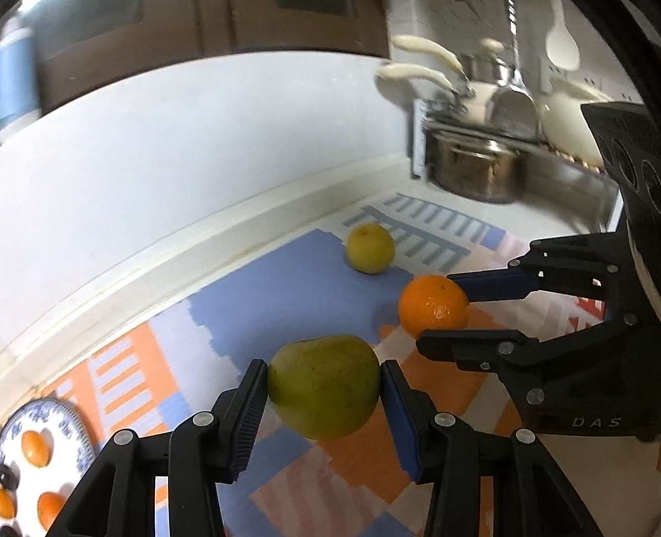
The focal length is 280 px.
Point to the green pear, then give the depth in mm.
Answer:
(324, 387), 98 mm

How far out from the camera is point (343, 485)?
12.8 centimetres

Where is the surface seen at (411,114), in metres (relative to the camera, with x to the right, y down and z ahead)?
(0.161, -0.311, 0.489)

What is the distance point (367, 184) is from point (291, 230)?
16.7 centimetres

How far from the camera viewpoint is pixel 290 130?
1.091 feet

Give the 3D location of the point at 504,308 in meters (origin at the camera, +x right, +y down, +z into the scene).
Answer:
(0.169, 0.035, 0.234)

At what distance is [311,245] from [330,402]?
257 millimetres

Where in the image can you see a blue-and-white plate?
(76, 434)

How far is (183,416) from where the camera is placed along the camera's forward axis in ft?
0.545

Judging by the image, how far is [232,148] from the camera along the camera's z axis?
0.290 m

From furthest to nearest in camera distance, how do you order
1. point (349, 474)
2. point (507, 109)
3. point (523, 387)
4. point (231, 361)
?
point (507, 109), point (231, 361), point (349, 474), point (523, 387)

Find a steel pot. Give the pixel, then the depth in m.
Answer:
[475,172], 0.420 m

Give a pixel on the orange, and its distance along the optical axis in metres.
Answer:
(433, 306), 0.143 metres

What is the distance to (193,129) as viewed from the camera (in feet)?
0.811

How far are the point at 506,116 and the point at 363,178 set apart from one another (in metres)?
0.276

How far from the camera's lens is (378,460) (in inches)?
5.47

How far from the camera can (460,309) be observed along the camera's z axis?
0.143 metres

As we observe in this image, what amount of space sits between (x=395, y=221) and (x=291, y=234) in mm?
144

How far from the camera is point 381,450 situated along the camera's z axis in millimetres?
144

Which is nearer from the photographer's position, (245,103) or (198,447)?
(198,447)

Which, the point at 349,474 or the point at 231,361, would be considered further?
the point at 231,361
